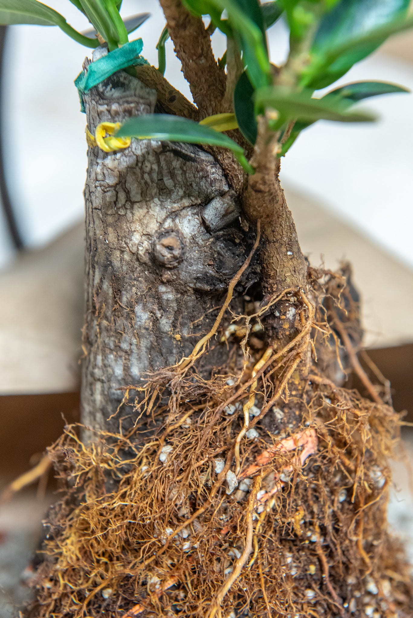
* **the green leaf at pixel (179,133) vs the yellow wire loop farther:** yellow wire loop
* **direct distance the green leaf at pixel (179,133)–the yellow wire loop at pixel (107,138) (centimeters):** 4.8
* **camera depth of the trunk knot at pixel (169,248) (centimeters):** 22.7
* **3D dist the trunk knot at pixel (169,248) to the green tape strip at pixel (109,67) (centimeters):** 7.0
* **lens-to-green tape strip distance (centimeters):** 21.5
